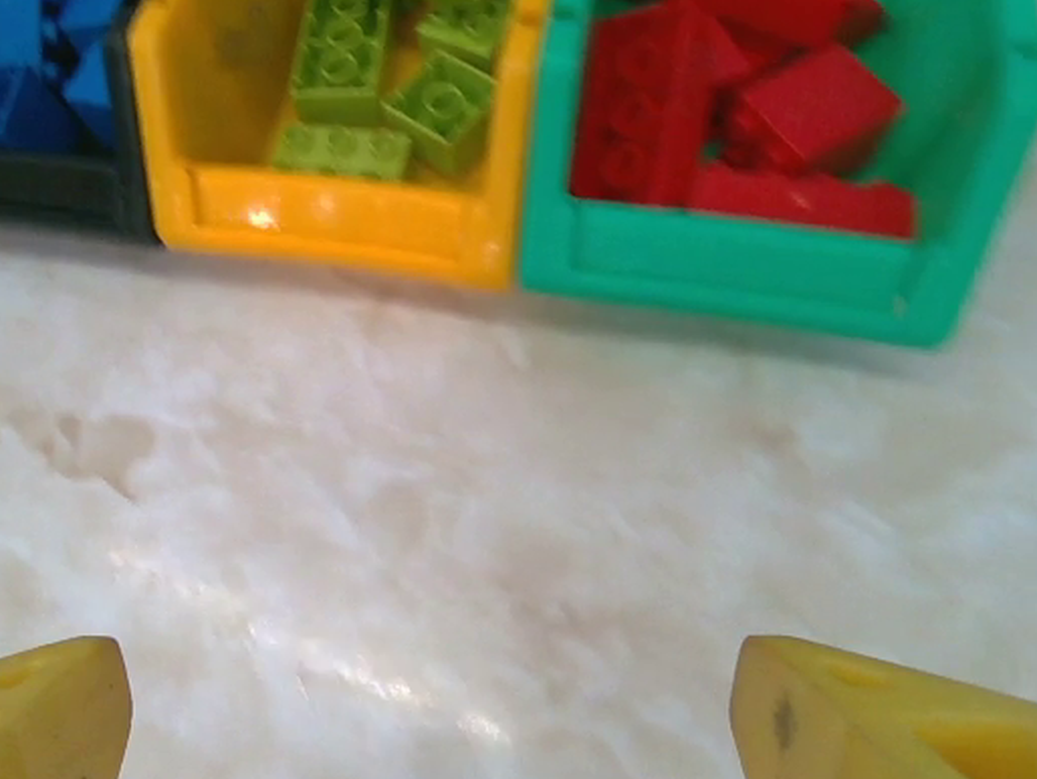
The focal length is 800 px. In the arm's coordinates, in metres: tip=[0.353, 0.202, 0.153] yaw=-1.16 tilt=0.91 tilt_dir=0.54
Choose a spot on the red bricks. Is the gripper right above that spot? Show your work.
Red bricks: at (729, 47)
Where the gripper would land: (511, 724)
Gap right in the picture ≈ 0.084 m
Gap up in the picture ≈ 0.199 m
Picture right, in the arm's axes = (cos(yaw), sin(yaw)) = (cos(-1.16), sin(-1.16)) = (0.399, -0.917)
Picture up, in the arm's axes = (-sin(yaw), cos(yaw)) = (0.917, 0.399)
Move = gap right * picture right + gap up * picture up = 0.084 * (0.399, -0.917) + 0.199 * (0.917, 0.399) = (0.216, 0.002) m
New position = tip + move = (0.353, 0.202) + (0.216, 0.002) = (0.569, 0.204) m
Distance to move = sqrt(0.216^2 + 0.002^2) = 0.216 m
Lined up (within 0.02 m)? 0.216 >= 0.02, so no
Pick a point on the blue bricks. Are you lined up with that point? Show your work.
Blue bricks: at (3, 37)
Where the gripper would land: (511, 724)
Gap right in the picture ≈ -0.179 m
Gap up in the picture ≈ 0.240 m
Picture right, in the arm's axes = (cos(yaw), sin(yaw)) = (cos(-1.16), sin(-1.16)) = (0.399, -0.917)
Picture up, in the arm's axes = (-sin(yaw), cos(yaw)) = (0.917, 0.399)
Move = gap right * picture right + gap up * picture up = -0.179 * (0.399, -0.917) + 0.240 * (0.917, 0.399) = (0.149, 0.260) m
New position = tip + move = (0.353, 0.202) + (0.149, 0.260) = (0.502, 0.462) m
Distance to move = sqrt(0.149^2 + 0.260^2) = 0.300 m
Lined up (within 0.02 m)? 0.300 >= 0.02, so no
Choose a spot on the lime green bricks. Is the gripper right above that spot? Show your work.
Lime green bricks: at (386, 7)
Where the gripper would land: (511, 724)
Gap right in the picture ≈ -0.033 m
Gap up in the picture ≈ 0.249 m
Picture right, in the arm's axes = (cos(yaw), sin(yaw)) = (cos(-1.16), sin(-1.16)) = (0.399, -0.917)
Picture up, in the arm's axes = (-sin(yaw), cos(yaw)) = (0.917, 0.399)
Move = gap right * picture right + gap up * picture up = -0.033 * (0.399, -0.917) + 0.249 * (0.917, 0.399) = (0.215, 0.130) m
New position = tip + move = (0.353, 0.202) + (0.215, 0.130) = (0.568, 0.332) m
Distance to move = sqrt(0.215^2 + 0.130^2) = 0.251 m
Lined up (within 0.02 m)? 0.251 >= 0.02, so no
